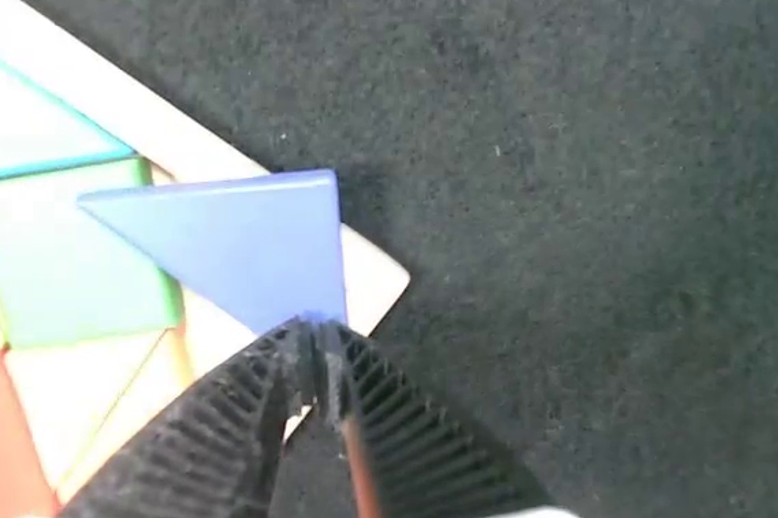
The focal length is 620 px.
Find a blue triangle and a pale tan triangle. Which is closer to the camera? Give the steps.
Blue triangle: at (3, 129), depth ≈ 12.3 cm
Pale tan triangle: at (67, 386), depth ≈ 14.4 cm
Depths: 12.3 < 14.4
Answer: blue triangle
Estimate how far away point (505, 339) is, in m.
0.141
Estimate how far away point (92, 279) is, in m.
0.133
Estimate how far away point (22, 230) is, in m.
0.129
